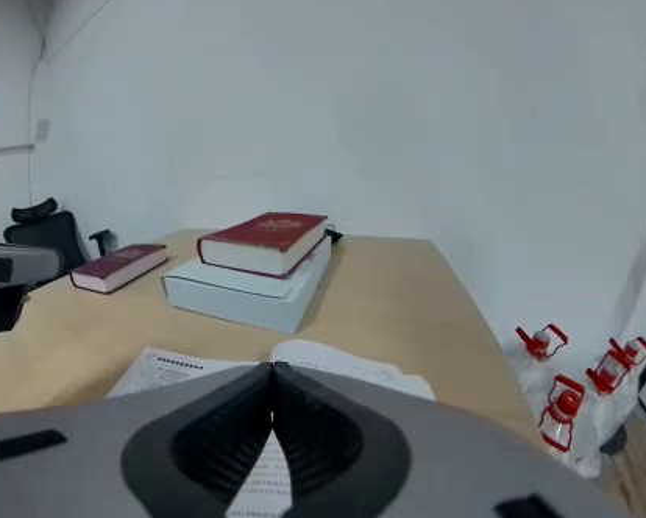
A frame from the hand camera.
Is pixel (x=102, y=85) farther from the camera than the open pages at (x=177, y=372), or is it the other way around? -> pixel (x=102, y=85)
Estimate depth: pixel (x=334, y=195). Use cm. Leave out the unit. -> 75.6
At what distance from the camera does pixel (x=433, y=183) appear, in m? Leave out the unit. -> 0.685
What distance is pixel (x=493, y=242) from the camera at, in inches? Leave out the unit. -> 27.9
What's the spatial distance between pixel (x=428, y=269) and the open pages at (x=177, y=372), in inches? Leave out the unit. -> 20.7
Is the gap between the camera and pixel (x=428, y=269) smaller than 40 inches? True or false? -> true
